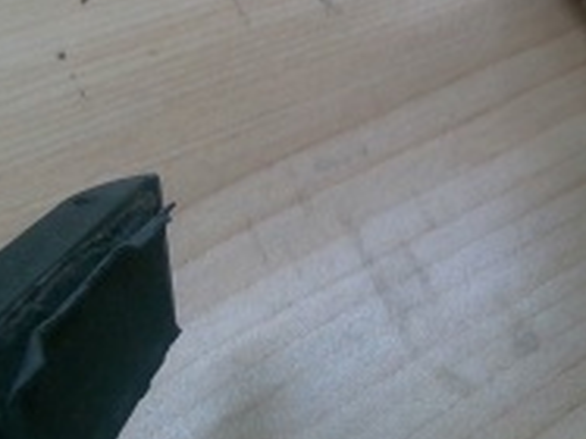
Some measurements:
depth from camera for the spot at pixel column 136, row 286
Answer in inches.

It's roughly 3.5 inches from the lens.

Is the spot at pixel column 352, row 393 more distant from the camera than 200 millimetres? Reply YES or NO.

NO

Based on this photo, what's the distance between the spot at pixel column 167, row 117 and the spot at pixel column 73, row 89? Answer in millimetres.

Straight line: 24 millimetres.

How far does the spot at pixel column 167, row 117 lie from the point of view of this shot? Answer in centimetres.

16.3 centimetres from the camera.

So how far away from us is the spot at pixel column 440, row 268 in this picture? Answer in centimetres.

It's about 14.2 centimetres away.

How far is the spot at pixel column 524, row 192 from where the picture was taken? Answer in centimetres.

14.6 centimetres from the camera.

